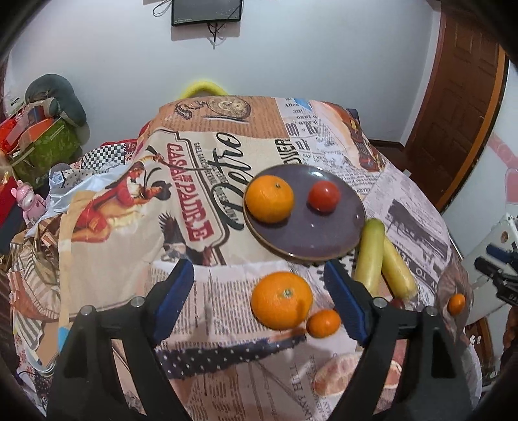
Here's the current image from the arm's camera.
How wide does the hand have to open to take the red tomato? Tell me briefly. 0.048 metres wide.
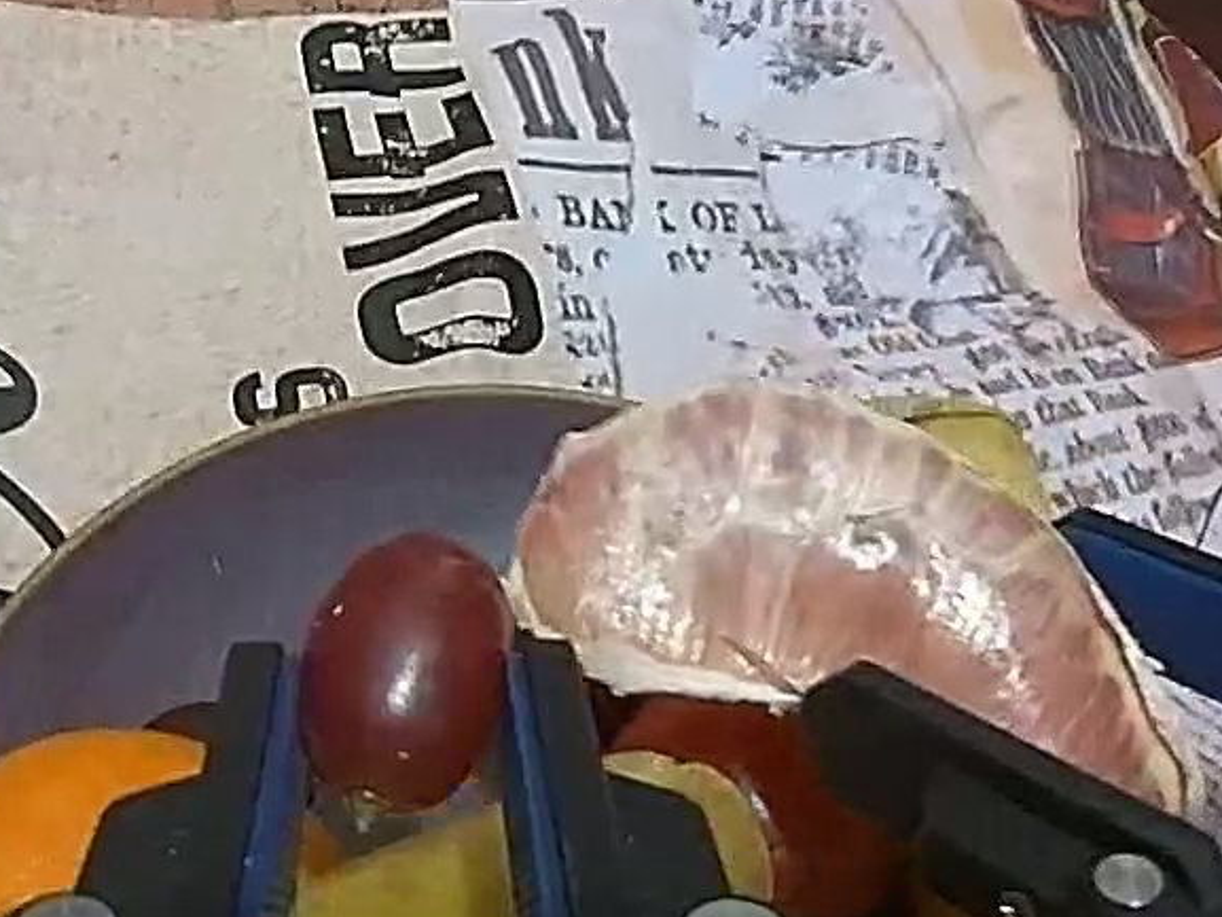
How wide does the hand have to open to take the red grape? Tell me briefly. 0.019 metres wide.
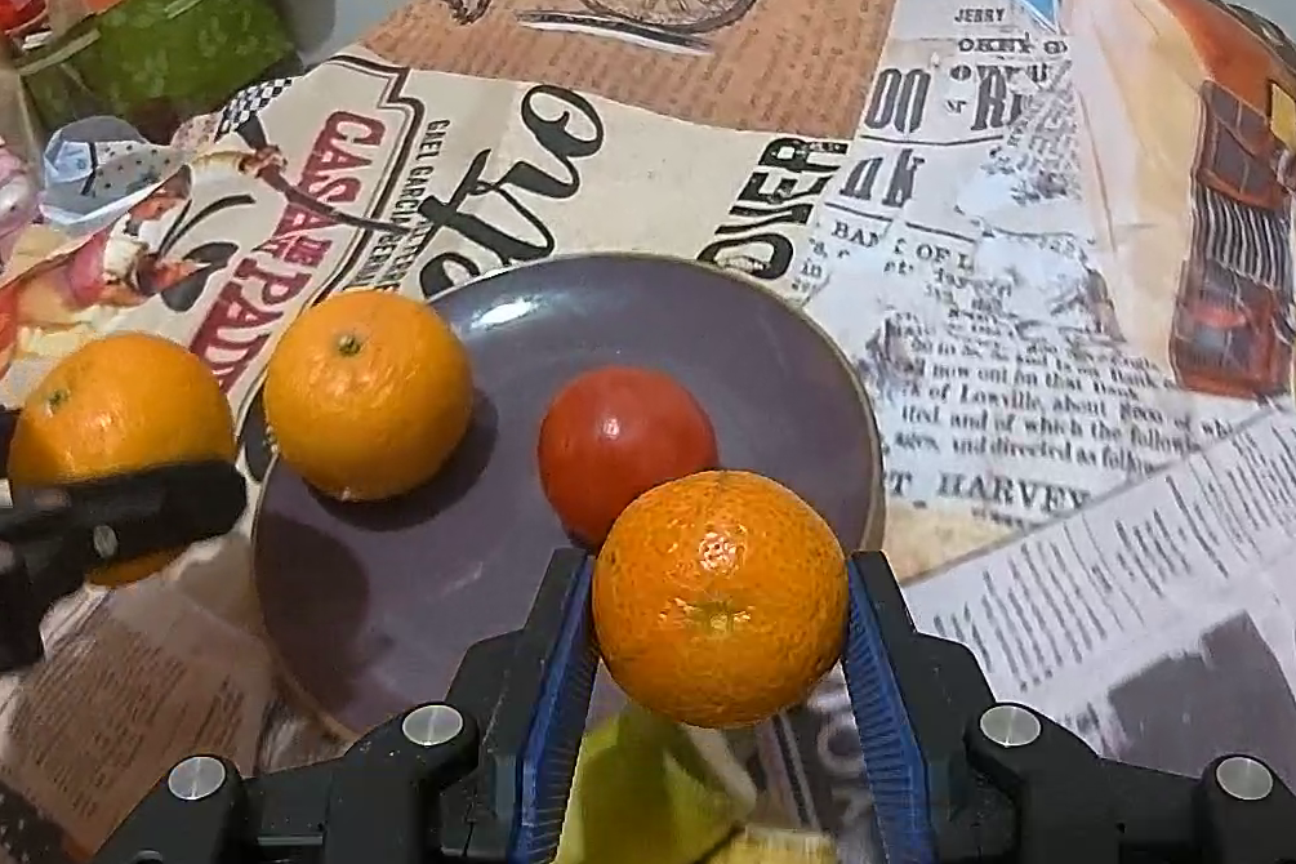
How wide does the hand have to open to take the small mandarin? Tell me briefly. 0.035 metres wide.
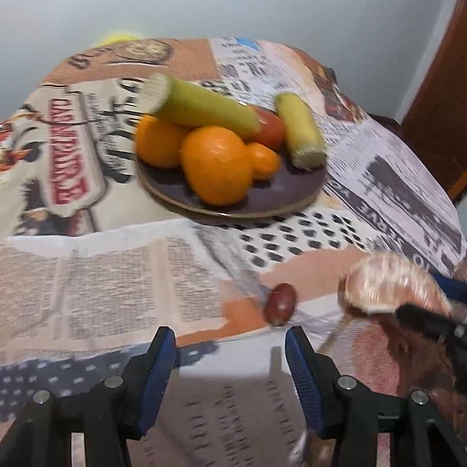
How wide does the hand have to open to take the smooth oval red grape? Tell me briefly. 0.020 metres wide.
